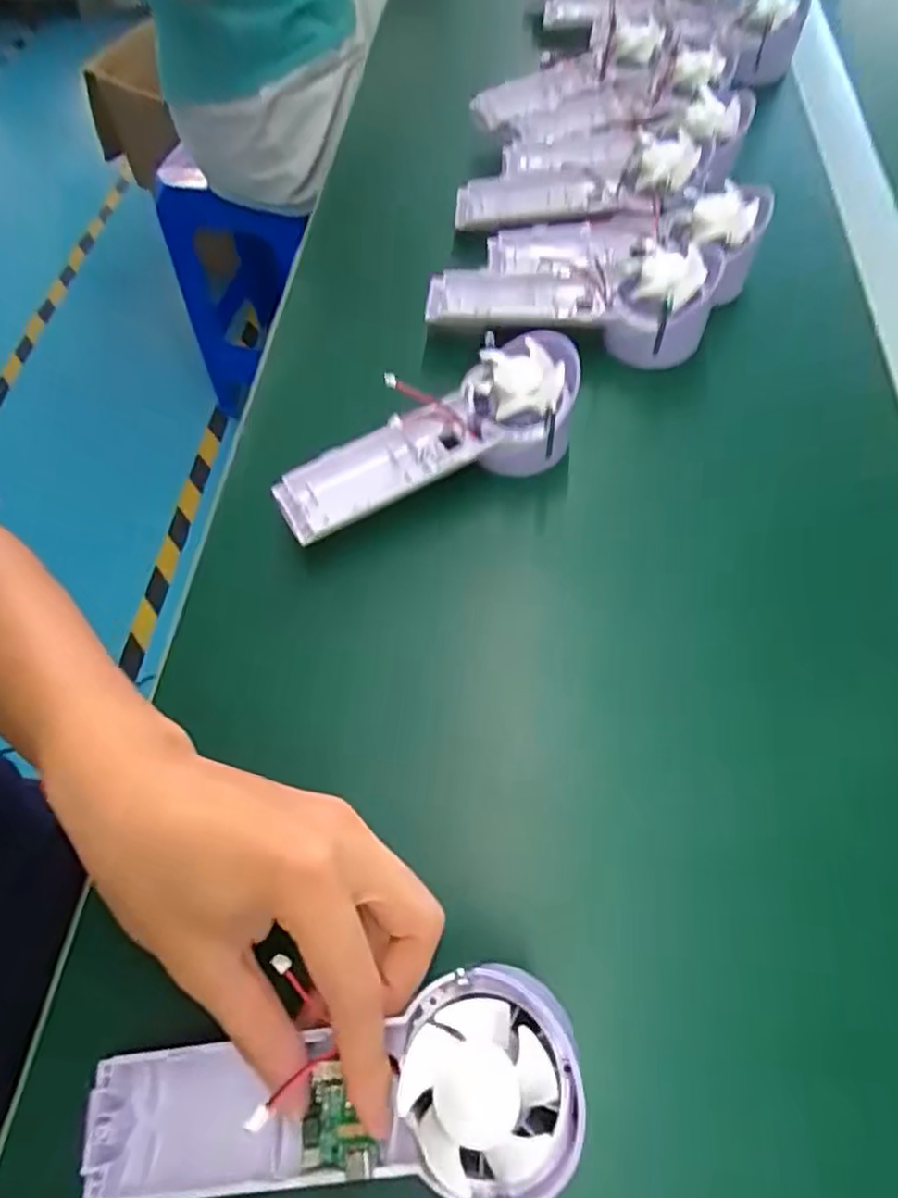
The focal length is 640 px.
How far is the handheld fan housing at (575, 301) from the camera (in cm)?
40.3
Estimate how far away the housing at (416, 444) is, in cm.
34.6
